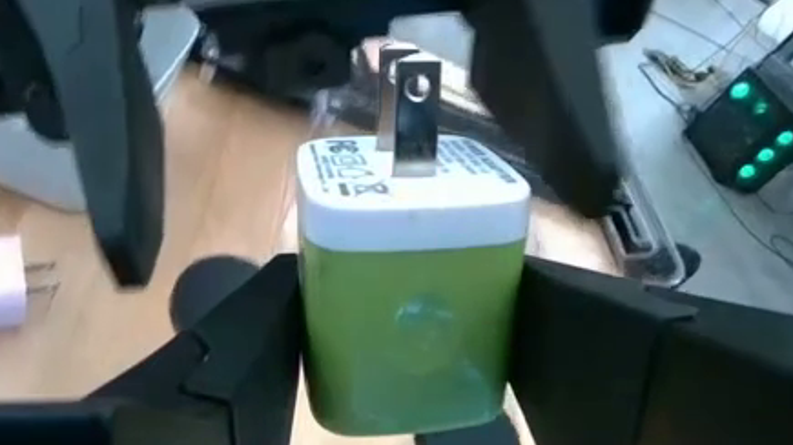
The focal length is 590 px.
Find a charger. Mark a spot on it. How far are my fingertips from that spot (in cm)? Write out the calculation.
Where the fingertips would meet: at (404, 281), depth ≈ 10.9 cm
Charger: at (409, 347), depth ≈ 8.3 cm
Forward = object depth − fingertip depth = 8.3 − 10.9 = -2.6 cm
Right of the fingertips ≈ -0.2 cm
Down from the fingertips ≈ 0.5 cm
Straight-line distance = √(forward² + right² + down²) = √((-2.6)² + (-0.2)² + 0.5²) = 2.7 cm
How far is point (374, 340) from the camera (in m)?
0.082
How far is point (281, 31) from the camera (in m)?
0.150
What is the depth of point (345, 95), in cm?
53.1
